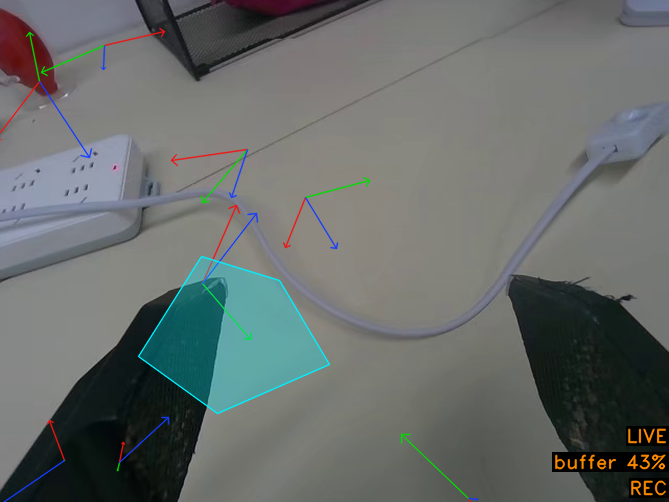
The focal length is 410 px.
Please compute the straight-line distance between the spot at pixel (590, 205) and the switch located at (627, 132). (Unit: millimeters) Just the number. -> 39
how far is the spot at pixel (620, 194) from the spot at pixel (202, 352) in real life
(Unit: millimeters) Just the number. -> 223
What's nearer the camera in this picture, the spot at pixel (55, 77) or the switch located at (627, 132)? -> switch located at (627, 132)
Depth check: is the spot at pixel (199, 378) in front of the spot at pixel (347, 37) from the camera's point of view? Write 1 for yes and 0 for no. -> 1
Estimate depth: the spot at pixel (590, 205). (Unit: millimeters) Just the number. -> 210
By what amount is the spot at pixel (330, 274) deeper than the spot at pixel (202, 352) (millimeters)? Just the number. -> 130
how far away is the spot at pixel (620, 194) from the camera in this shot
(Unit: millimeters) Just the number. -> 211
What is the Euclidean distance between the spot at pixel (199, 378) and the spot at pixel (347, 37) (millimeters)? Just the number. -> 414
